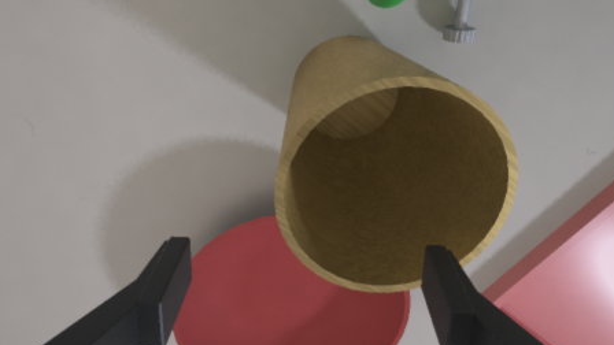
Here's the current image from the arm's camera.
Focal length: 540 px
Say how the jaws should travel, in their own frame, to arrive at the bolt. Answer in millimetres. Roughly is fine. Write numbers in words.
Right: sixty-eight millimetres, up: sixty-six millimetres, forward: one hundred eleven millimetres

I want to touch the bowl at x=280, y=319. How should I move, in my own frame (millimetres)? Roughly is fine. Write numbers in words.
Left: eighteen millimetres, down: one hundred fourteen millimetres, forward: one hundred twenty-six millimetres

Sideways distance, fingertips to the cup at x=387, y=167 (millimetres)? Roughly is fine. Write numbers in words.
Right: thirty-four millimetres

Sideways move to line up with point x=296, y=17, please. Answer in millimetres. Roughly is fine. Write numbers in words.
Left: seven millimetres

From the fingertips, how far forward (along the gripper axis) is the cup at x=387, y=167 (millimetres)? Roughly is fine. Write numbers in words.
Eighty-eight millimetres

